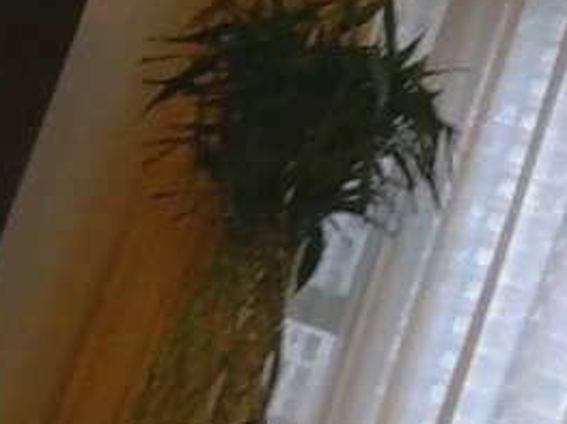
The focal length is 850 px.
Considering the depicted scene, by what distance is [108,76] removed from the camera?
258.1 cm

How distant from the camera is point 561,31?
254.2cm

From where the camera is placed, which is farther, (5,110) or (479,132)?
(479,132)

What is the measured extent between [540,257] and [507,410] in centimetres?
46.1

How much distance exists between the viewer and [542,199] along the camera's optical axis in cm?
247.0

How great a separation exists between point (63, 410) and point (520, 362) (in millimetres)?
1421

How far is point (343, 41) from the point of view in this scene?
195.4 cm

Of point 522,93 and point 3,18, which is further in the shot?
point 522,93

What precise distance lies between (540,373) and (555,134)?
720 mm

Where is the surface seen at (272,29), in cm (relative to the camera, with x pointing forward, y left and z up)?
(195.1, 1.9, 41.0)

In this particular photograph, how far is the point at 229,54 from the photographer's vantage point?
1.977m

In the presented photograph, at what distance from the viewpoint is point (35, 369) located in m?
2.694

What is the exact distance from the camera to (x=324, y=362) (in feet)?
8.733

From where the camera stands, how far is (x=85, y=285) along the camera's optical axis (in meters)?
2.770

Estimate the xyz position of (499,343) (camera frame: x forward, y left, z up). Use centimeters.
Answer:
(244.2, -63.6, -39.0)

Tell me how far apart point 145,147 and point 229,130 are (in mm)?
904

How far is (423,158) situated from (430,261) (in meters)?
0.510

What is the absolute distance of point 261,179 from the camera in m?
1.912

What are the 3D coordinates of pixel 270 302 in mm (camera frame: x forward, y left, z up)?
(1971, 25, -209)

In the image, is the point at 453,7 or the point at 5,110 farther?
the point at 453,7

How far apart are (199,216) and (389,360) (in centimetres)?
74.7
